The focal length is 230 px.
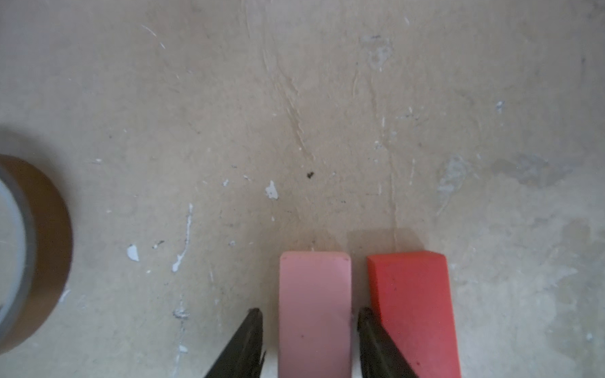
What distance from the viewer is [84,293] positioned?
11.0cm

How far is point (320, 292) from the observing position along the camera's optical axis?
86 millimetres

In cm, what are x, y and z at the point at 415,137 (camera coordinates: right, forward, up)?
(5.6, 11.2, 2.4)

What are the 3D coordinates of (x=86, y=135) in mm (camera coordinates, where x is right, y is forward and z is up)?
(-108, 119, 25)

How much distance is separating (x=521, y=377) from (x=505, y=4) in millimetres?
171

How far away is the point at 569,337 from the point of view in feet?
0.326

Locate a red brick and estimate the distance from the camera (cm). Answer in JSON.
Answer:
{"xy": [414, 307], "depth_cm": 8.6}

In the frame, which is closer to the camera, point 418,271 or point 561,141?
point 418,271

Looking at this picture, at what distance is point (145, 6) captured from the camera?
4.95 inches

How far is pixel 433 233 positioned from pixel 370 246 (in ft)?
0.100

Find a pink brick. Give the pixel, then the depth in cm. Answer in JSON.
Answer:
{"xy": [314, 289], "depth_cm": 8.6}

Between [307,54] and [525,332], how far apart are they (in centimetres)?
16.1

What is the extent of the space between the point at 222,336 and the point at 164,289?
0.113ft

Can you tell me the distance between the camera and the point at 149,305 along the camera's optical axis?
109mm

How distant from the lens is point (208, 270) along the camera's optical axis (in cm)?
10.9

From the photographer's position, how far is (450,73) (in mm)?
115

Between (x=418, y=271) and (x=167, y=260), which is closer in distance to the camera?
(x=418, y=271)

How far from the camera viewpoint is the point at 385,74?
116 millimetres
